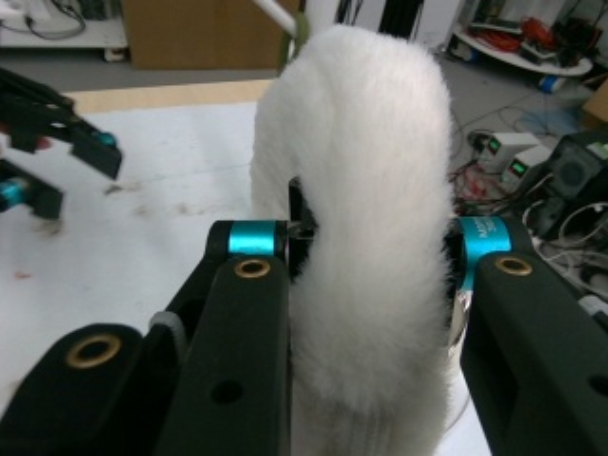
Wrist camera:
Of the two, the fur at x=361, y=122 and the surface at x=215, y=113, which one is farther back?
The surface at x=215, y=113.
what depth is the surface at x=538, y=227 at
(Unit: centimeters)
145.4 cm.
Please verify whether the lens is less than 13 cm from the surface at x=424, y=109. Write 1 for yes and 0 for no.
1
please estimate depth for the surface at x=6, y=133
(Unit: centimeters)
30.0 cm.
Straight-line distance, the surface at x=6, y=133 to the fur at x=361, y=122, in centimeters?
30.9 cm.
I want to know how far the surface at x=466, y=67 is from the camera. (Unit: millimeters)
2580 mm.
